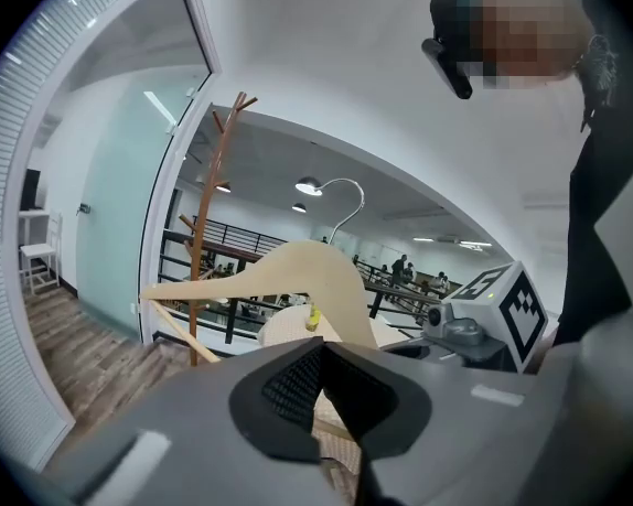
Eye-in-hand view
Query: distance camera the spot at pixel (x=461, y=149)
(in m) Leave out the unit.
Result: 1.64
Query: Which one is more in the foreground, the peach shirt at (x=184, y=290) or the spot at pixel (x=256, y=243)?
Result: Not visible
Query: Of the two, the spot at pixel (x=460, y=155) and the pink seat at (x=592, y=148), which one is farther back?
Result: Not in the image
Query: Can the camera see the brown rack pole right now? Answer yes or no.
Result: Yes
